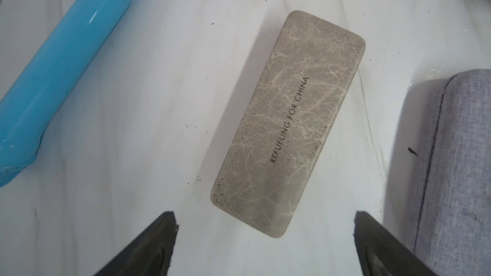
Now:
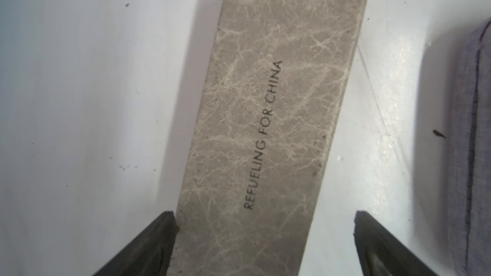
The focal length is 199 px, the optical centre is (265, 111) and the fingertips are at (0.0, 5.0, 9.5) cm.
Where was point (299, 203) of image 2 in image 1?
[304, 164]
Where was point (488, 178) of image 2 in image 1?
[435, 182]
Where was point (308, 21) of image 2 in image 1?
[327, 58]
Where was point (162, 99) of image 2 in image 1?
[223, 86]
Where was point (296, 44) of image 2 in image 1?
[318, 69]
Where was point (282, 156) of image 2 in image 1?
[299, 134]
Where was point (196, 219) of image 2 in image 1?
[238, 162]
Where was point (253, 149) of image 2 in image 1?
[281, 126]
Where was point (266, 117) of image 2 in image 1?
[293, 108]
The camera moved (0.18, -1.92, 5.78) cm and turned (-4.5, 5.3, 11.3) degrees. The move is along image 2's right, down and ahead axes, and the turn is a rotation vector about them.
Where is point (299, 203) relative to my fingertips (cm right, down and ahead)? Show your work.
Same point in image 1: (304, 164)
Lens distortion: small
Corrected for the turn = (304, 164) rotated by (4.5, -5.3, -11.3) degrees = (293, 140)
Parallax in y = 140 - 203 = -63 px
Pixels from centre = 140 - 111 = 29 px
Depth = (focal length × move down - pixels from centre × move ahead) / parallax = (199 × (-1.92) - 29 × 5.78) / (-63) = (-382.08 - 167.62) / (-63) = -549.7 / (-63) = 8.7 cm
Right of the camera ≈ 1.5 cm
Down from the camera ≈ 3.8 cm
From the fingertips = (right, down, depth) - fingertips = (1.5, 3.8, 8.7) - (0.0, 5.0, 9.5) = (1.5, -1.2, -0.8) cm
Between the fingers? maybe
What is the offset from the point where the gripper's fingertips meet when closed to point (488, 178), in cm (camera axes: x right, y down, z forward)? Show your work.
Same point in image 1: (435, 182)
Lens distortion: small
Corrected for the turn = (435, 182) rotated by (4.5, -5.3, -11.3) degrees = (411, 131)
Parallax in x = 411 - 488 = -77 px
Pixels from centre = 411 - 265 = 146 px
Depth = (focal length × move right - pixels from centre × move ahead) / parallax = (199 × 0.18 - 146 × 5.78) / (-77) = (35.82 - 843.88) / (-77) = -808.06 / (-77) = 10.5 cm
Right of the camera ≈ 11.8 cm
Down from the camera ≈ 3.3 cm
From the fingertips = (right, down, depth) - fingertips = (11.8, 3.3, 10.5) - (0.0, 5.0, 9.5) = (11.8, -1.7, 1.0) cm
Between the fingers? no
